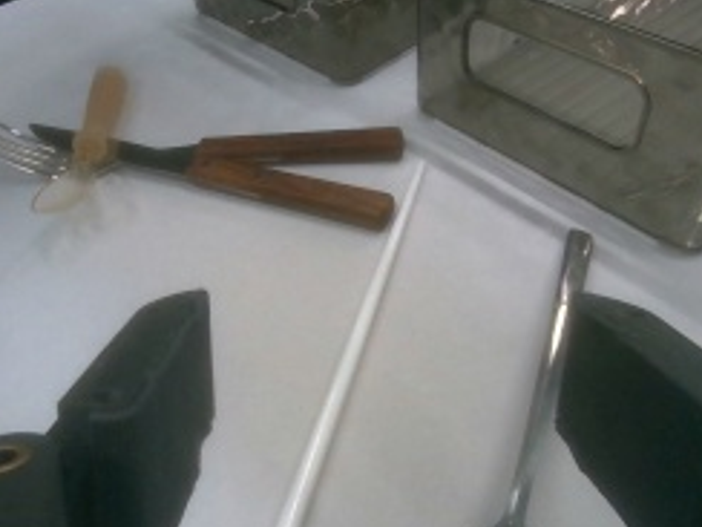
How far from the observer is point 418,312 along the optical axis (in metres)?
0.232

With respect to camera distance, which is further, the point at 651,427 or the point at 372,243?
the point at 372,243

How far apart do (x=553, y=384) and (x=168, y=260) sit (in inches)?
6.23

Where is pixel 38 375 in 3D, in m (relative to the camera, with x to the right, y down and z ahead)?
(-0.115, 0.041, 0.225)

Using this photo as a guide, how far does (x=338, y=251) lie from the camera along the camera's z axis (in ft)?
0.842

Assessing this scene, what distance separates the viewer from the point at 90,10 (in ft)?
1.412

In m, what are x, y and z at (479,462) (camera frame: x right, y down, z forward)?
(0.039, 0.061, 0.190)

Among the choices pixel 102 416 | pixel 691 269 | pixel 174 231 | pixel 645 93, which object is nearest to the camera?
pixel 102 416

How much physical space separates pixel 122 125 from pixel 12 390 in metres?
0.163

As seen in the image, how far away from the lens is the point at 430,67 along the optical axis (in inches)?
11.58

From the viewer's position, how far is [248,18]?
37.1cm

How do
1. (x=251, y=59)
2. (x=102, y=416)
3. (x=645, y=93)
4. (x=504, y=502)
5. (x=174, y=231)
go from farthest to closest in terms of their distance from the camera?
(x=251, y=59) → (x=174, y=231) → (x=645, y=93) → (x=504, y=502) → (x=102, y=416)

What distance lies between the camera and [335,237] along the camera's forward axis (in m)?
0.263

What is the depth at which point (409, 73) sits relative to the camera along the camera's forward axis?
0.345m

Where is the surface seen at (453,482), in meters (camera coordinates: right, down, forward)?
(0.031, 0.066, 0.187)

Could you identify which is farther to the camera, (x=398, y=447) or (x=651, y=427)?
(x=398, y=447)

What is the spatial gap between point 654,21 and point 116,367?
374 mm

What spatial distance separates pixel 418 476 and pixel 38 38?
376 millimetres

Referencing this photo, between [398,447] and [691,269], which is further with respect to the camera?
[691,269]

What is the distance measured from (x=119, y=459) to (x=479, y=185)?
0.234 m

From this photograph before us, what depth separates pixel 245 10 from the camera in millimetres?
367

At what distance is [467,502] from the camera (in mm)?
182
